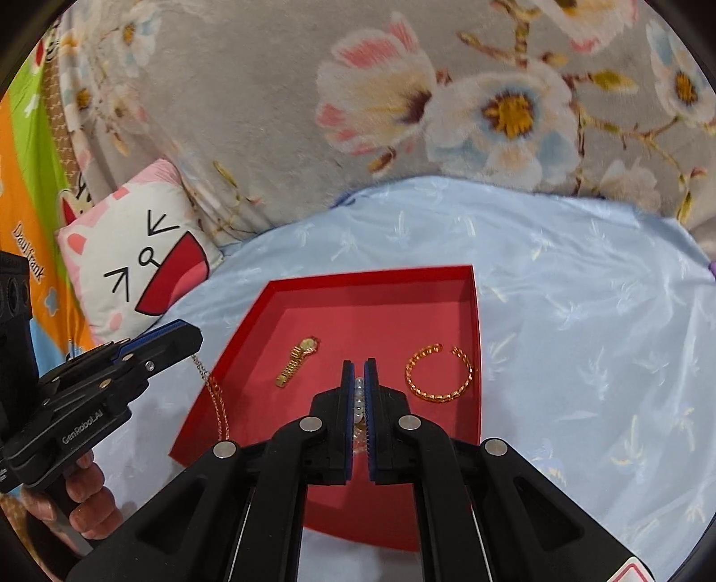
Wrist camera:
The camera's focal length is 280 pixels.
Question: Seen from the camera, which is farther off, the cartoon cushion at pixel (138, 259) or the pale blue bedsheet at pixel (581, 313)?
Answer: The cartoon cushion

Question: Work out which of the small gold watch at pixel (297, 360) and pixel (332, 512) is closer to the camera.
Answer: Pixel (332, 512)

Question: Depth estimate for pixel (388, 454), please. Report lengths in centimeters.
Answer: Roughly 7.0 cm

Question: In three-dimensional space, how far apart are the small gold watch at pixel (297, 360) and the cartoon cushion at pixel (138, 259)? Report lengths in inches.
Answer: Roughly 15.9 in

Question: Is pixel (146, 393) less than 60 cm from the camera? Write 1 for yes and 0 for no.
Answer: 1

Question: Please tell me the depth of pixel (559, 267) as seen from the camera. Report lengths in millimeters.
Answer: Roughly 246 mm

